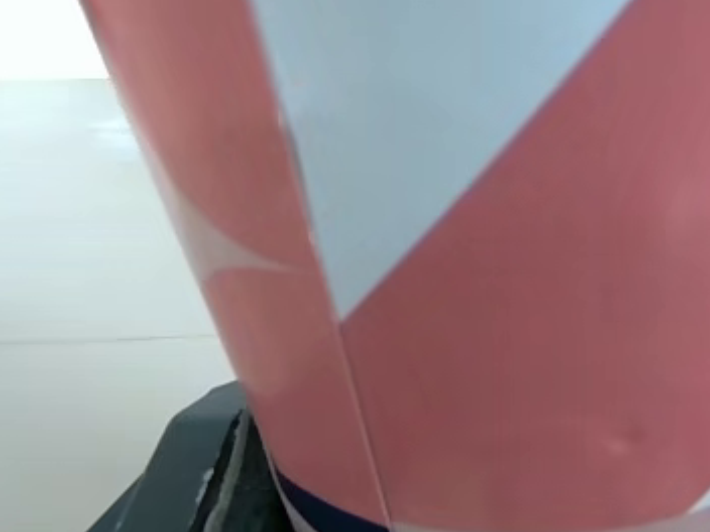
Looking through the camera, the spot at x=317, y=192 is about 0.053 m away.
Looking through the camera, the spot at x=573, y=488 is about 0.053 m away.
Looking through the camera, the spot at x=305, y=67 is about 0.049 m away.
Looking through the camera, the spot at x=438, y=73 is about 0.047 m away.
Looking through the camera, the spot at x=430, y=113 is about 0.048 m away.
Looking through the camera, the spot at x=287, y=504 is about 0.069 m away.
